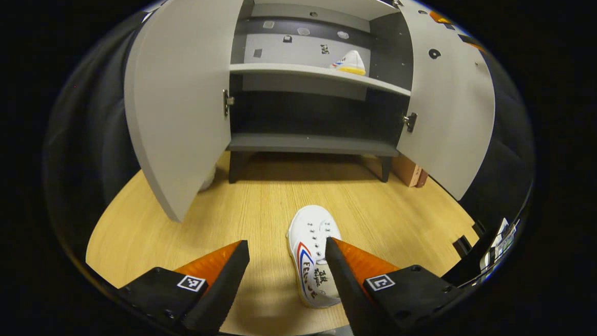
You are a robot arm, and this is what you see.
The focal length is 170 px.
**Where in the image do you see a wooden floor, and how far from the camera (in cm)? Answer not visible if you can't see it.**
x=266, y=197, 37.9 cm

**Can you tell how far pixel x=377, y=198 is from the camera, in cm?**
40.4

